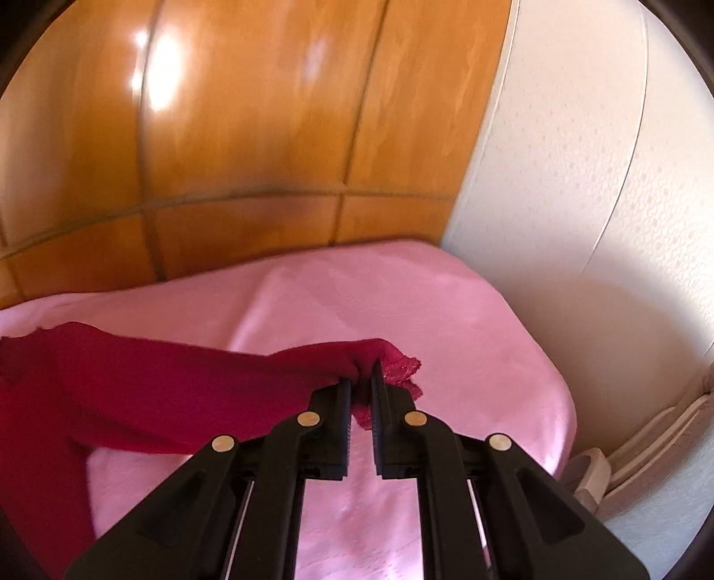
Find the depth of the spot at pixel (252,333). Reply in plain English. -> The distance between the lens and the spot at pixel (252,333) is 37.4 centimetres.
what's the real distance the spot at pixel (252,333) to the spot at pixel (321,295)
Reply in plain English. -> As the crow flies, the spot at pixel (252,333) to the spot at pixel (321,295) is 13.9 centimetres.
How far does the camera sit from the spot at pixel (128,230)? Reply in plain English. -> From the viewpoint of this photo, the spot at pixel (128,230) is 40.3 centimetres away.
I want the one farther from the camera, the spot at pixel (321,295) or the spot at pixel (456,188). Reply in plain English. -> Ranking the spot at pixel (321,295) and the spot at pixel (456,188) by depth, the farther comes out as the spot at pixel (456,188).
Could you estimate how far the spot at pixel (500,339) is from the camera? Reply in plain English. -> In camera coordinates, the spot at pixel (500,339) has a depth of 47.3 centimetres.
